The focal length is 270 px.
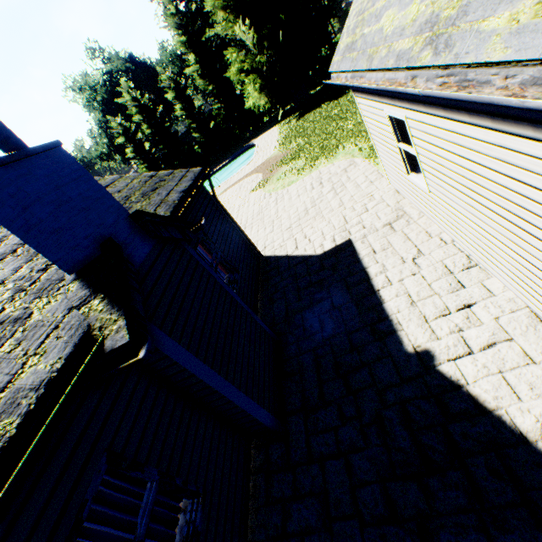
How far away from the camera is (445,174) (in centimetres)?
422

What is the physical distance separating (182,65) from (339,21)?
57552 mm

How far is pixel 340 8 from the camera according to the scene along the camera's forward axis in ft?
234

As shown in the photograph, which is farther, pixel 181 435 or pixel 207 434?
pixel 207 434

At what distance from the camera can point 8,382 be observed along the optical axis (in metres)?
2.44

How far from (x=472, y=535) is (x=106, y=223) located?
5.33 m

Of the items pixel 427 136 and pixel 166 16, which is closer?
pixel 427 136

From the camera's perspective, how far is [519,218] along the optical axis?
3010mm

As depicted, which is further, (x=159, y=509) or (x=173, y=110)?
(x=173, y=110)

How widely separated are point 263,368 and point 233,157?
31.4 meters

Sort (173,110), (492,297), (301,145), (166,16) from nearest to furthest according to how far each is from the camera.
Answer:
(492,297)
(301,145)
(166,16)
(173,110)

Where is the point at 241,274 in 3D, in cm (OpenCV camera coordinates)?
(-83, 11, 773)

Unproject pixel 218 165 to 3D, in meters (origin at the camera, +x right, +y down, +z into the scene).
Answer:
(-6.65, -13.47, 34.62)

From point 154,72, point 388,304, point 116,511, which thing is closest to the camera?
point 116,511

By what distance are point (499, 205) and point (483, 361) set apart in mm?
2086

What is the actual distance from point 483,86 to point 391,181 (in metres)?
6.16

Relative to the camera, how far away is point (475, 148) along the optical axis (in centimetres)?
313

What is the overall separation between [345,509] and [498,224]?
163 inches

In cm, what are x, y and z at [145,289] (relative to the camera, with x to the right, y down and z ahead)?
(-163, 24, 352)

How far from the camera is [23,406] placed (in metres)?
2.28

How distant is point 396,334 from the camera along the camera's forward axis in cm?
472

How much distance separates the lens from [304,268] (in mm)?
7703

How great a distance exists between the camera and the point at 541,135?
218 cm
